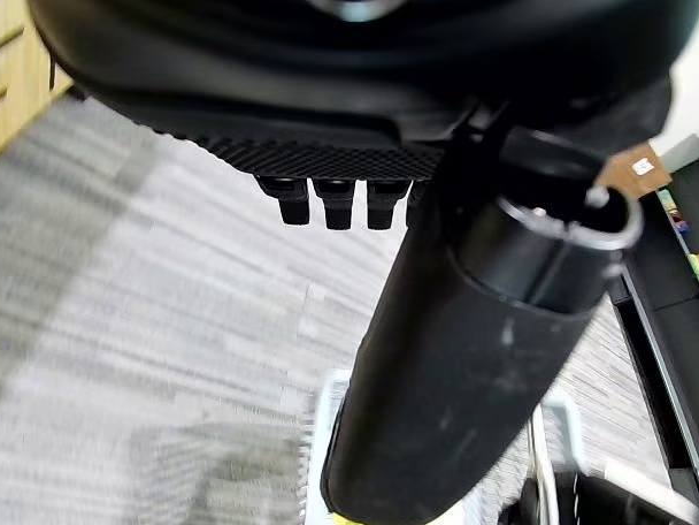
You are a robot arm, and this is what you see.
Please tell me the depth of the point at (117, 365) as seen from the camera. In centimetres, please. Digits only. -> 64.3
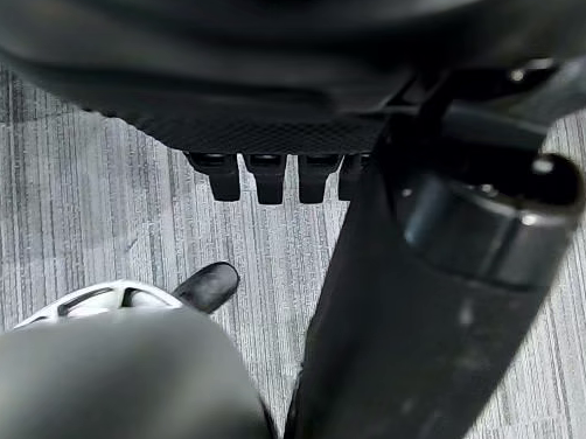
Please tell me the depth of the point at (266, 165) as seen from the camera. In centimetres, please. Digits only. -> 12.5
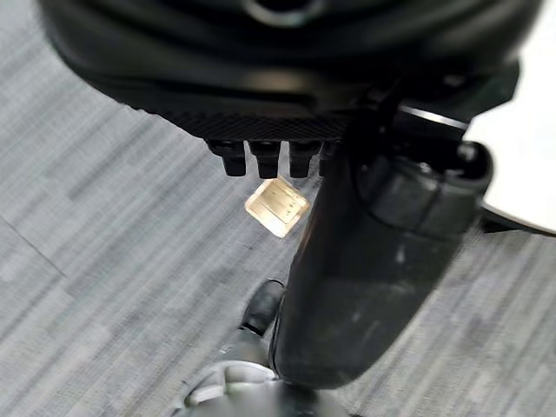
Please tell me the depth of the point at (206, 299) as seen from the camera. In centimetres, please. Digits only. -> 58.3
